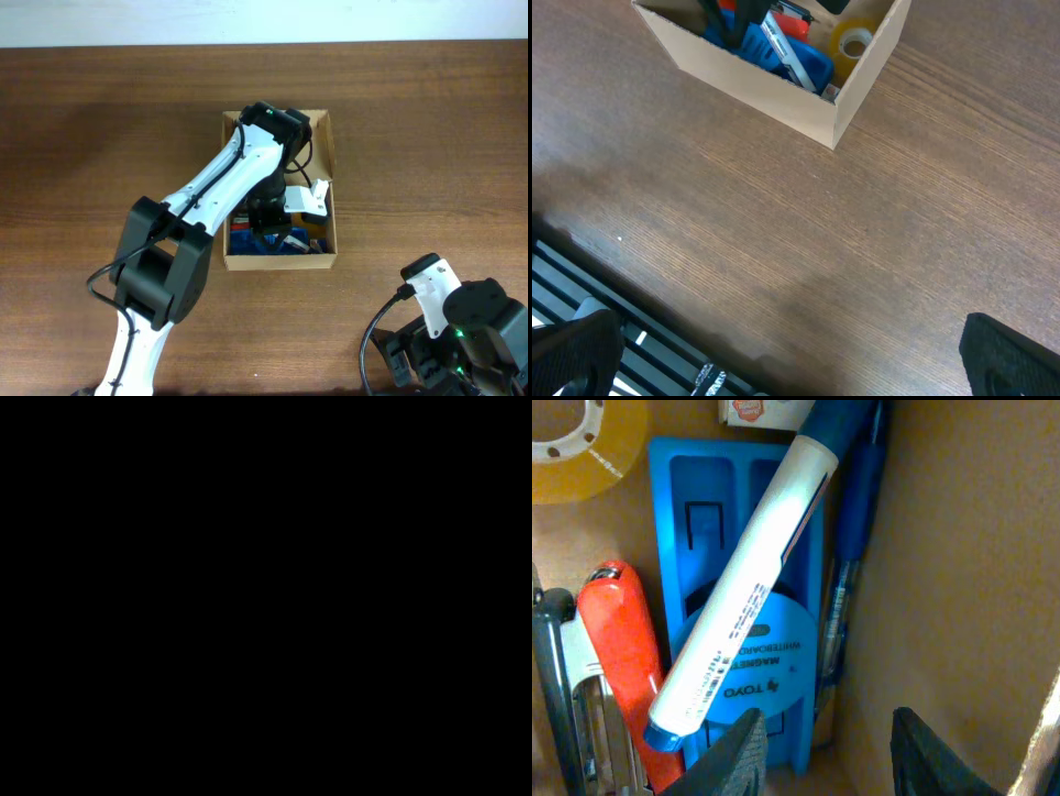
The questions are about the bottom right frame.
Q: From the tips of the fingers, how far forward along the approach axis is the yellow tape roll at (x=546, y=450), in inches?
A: 1.3 inches
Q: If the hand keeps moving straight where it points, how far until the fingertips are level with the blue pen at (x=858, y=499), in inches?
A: 2.4 inches
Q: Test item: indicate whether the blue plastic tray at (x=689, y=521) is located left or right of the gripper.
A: left
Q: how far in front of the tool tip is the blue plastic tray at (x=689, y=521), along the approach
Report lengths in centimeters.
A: 3.9 centimeters
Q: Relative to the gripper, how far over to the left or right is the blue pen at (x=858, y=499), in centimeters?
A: right: 1.0 centimeters
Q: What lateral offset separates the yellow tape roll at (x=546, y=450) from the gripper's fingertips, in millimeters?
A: left: 77 millimeters
